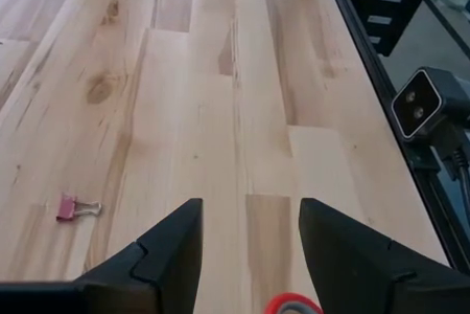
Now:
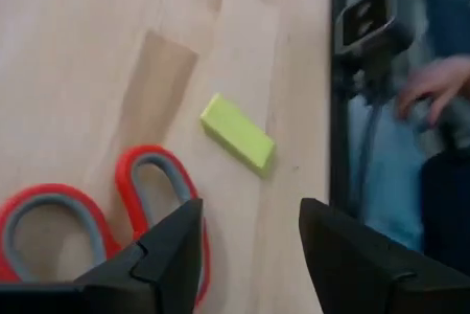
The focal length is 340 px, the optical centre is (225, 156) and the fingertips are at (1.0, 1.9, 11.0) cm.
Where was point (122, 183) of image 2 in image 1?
out of view
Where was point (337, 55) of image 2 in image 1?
[405, 141]
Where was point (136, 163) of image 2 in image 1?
out of view
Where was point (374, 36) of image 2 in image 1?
[431, 117]
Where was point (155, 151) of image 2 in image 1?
[290, 299]
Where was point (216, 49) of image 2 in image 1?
[301, 184]
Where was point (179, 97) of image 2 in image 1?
[288, 240]
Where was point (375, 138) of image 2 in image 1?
out of view
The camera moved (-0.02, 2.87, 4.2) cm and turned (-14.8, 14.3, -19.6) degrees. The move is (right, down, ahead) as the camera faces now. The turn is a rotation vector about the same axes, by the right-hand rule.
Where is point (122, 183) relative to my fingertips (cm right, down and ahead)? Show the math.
Match in image 1: out of view, so can't triangulate
Depth by eye ~ 14.1 cm
Right of the camera = (x - centre x) * depth / focal length = (122 - 225) * 14.1 / 340 = -4.3 cm
Down from the camera = (y - centre y) * depth / focal length = (183 - 156) * 14.1 / 340 = 1.1 cm
Offset = (right, down, depth) - fingertips = (-4.3, 1.1, 14.1) - (1.0, 1.9, 11.0) = (-5.3, -0.8, 3.1) cm
If I closed now, would that point be between the fingertips? no
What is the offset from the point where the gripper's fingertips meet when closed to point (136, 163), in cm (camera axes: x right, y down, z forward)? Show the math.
Match in image 1: out of view, so can't triangulate
Depth by eye ~ 14.7 cm
Right of the camera = (x - centre x) * depth / focal length = (136 - 225) * 14.7 / 340 = -3.8 cm
Down from the camera = (y - centre y) * depth / focal length = (163 - 156) * 14.7 / 340 = 0.3 cm
Offset = (right, down, depth) - fingertips = (-3.8, 0.3, 14.7) - (1.0, 1.9, 11.0) = (-4.8, -1.6, 3.7) cm
If I closed now, would that point be between the fingertips? no
